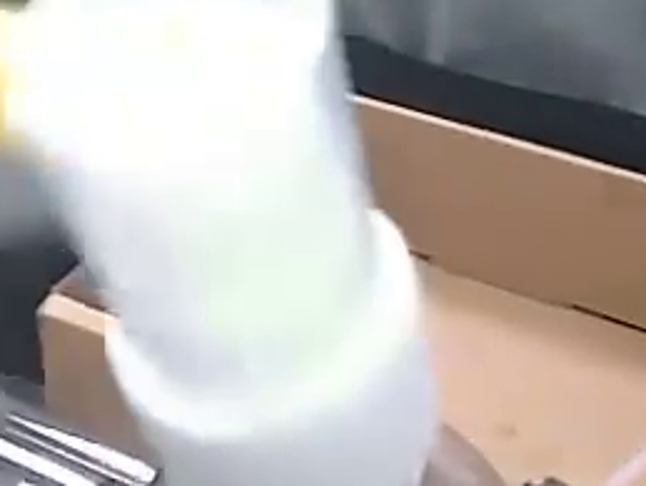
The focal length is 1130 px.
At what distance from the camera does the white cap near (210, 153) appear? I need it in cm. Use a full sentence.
The estimated depth of the white cap near (210, 153) from the camera is 7.3 cm.
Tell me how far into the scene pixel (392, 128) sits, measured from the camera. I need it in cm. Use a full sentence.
The distance between the lens and pixel (392, 128) is 38.5 cm.
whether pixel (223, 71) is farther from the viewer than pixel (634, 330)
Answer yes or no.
no
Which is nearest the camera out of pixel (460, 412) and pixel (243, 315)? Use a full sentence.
Between pixel (460, 412) and pixel (243, 315), the one that comes first in depth is pixel (243, 315).
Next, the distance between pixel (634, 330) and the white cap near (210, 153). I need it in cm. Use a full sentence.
In the real scene, pixel (634, 330) and the white cap near (210, 153) are separated by 29.9 cm, point to point.
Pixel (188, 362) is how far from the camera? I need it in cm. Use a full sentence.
The distance from the camera to pixel (188, 362) is 8.4 cm.
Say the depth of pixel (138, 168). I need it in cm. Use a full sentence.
In this image, the depth of pixel (138, 168) is roughly 7.2 cm.
